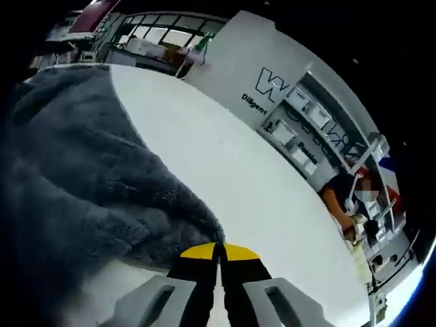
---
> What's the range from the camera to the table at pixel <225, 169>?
About 26 cm
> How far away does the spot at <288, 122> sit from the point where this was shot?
About 215 cm
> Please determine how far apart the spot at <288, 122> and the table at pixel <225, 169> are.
About 240 cm
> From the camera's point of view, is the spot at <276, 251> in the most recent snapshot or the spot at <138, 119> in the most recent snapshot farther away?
The spot at <138, 119> in the most recent snapshot
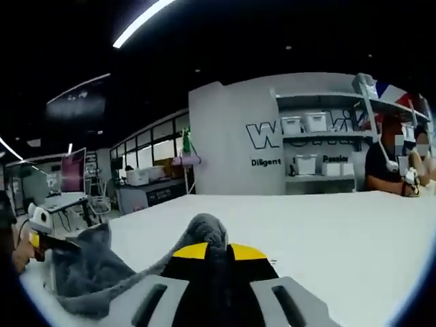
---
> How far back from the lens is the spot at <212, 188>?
About 285 cm
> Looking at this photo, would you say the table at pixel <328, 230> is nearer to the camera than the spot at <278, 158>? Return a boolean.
True
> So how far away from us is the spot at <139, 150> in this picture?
About 456 cm
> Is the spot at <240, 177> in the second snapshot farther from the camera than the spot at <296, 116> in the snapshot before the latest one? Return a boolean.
True
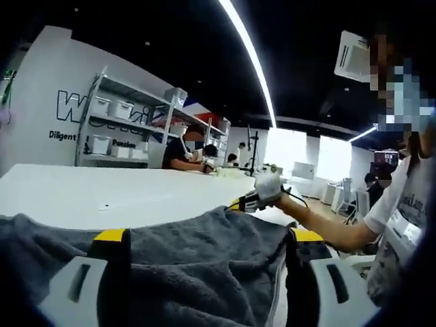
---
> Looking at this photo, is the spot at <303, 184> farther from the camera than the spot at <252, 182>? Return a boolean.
True
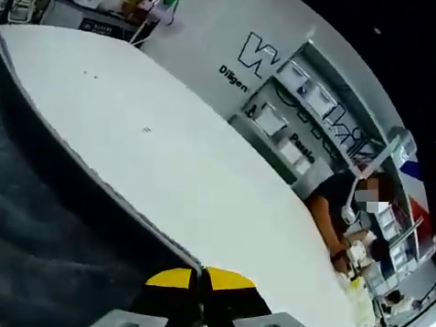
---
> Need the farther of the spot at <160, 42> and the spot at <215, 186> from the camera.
The spot at <160, 42>
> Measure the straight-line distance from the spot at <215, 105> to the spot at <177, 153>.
About 228 cm
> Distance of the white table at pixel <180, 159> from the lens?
About 37 cm
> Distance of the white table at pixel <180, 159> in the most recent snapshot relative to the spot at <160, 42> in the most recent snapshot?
About 265 cm
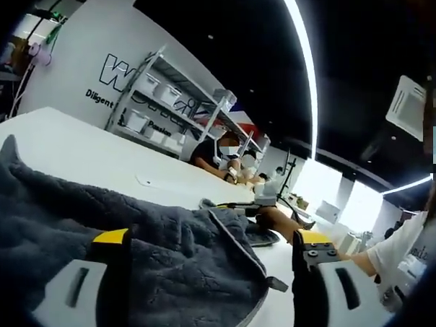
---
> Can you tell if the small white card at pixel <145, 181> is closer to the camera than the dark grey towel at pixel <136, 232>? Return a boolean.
False
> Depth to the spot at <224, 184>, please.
About 113 cm
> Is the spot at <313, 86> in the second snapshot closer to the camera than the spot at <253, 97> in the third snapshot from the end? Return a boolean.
True
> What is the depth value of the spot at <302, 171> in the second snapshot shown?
About 177 cm
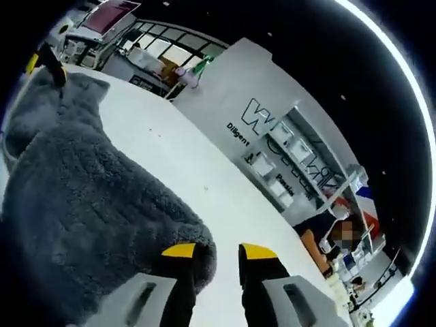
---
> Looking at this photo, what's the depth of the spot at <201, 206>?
About 29 cm
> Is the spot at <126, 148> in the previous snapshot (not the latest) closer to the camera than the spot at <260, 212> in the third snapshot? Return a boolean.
False
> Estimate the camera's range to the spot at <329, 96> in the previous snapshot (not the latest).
About 227 cm
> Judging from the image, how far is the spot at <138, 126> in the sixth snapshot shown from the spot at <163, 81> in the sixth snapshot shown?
About 231 cm
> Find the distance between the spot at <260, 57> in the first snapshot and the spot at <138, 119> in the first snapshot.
About 267 cm
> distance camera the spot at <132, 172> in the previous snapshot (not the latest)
About 38 cm
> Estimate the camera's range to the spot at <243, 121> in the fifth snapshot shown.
About 479 cm
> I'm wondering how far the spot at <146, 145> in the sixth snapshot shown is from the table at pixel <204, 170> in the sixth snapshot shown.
About 21 cm
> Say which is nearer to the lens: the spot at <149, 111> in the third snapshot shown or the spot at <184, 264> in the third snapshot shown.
The spot at <184, 264> in the third snapshot shown
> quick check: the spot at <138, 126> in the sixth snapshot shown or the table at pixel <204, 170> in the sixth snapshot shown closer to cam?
The spot at <138, 126> in the sixth snapshot shown
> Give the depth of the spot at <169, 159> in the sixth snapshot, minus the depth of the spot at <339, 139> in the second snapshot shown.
-142 cm
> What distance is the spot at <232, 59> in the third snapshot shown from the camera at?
About 218 cm
